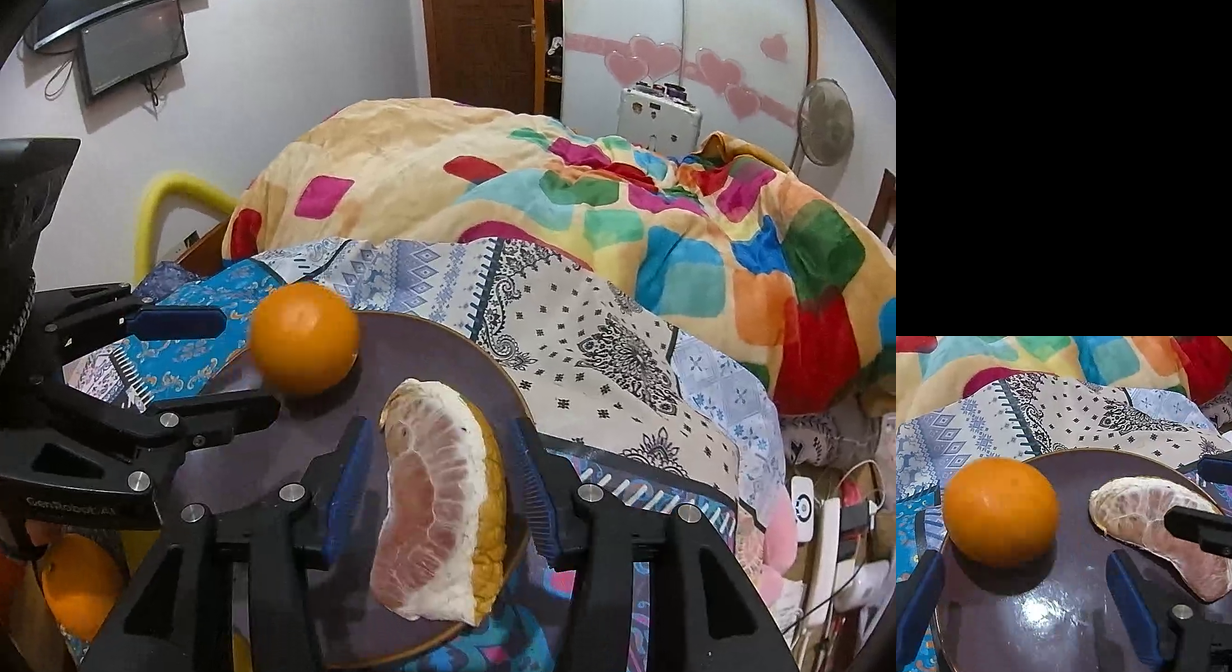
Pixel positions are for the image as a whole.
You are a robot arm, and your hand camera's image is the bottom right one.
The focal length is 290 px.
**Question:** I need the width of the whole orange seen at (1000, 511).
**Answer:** I'd put it at 0.061 meters.

